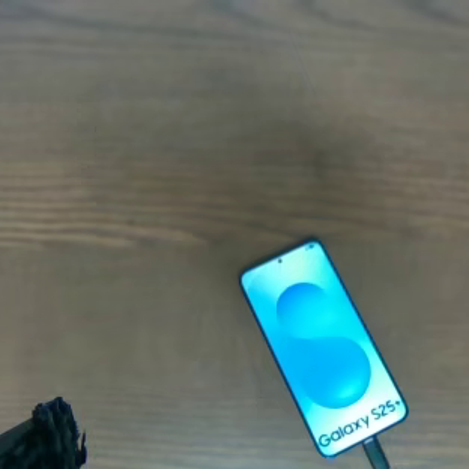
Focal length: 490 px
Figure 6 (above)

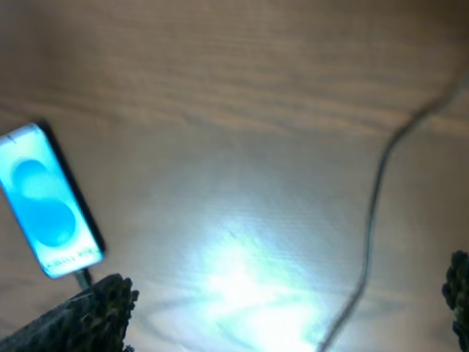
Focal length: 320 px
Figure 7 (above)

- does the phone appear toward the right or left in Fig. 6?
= right
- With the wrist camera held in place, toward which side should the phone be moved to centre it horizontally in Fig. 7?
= right
